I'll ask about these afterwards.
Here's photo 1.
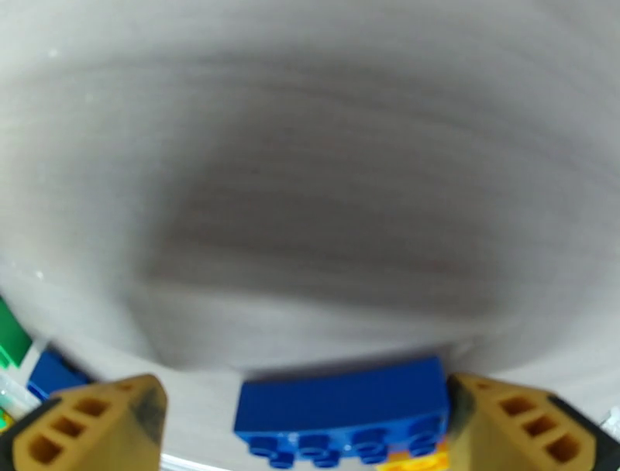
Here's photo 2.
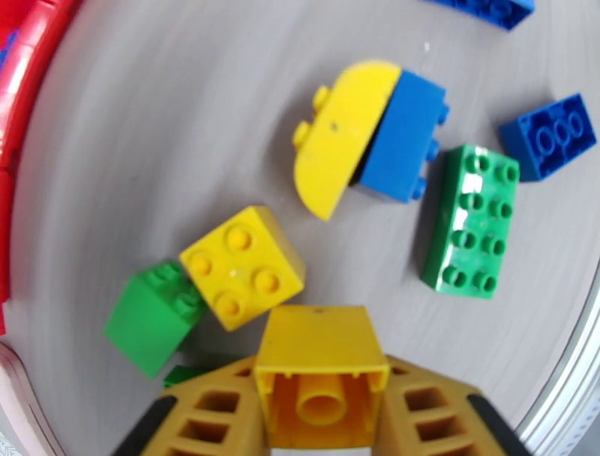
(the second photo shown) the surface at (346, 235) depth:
5.4 in.
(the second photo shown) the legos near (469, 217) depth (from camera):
4.7 in.
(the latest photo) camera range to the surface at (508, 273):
5.5 in.
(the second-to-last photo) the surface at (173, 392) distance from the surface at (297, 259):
3.4 in.
